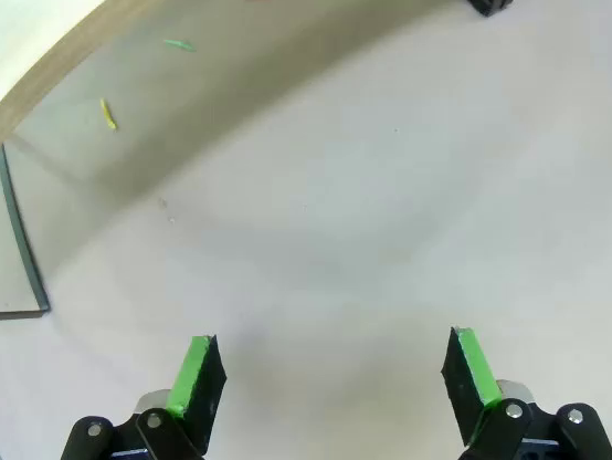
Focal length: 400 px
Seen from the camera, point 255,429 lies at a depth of 9.2in.
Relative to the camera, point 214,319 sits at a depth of 9.7in.
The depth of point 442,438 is 8.5in.
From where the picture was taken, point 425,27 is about 9.6in away.
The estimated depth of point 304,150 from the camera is 9.7in.
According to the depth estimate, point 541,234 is 8.6in from the camera.
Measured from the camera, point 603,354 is 7.9in away.
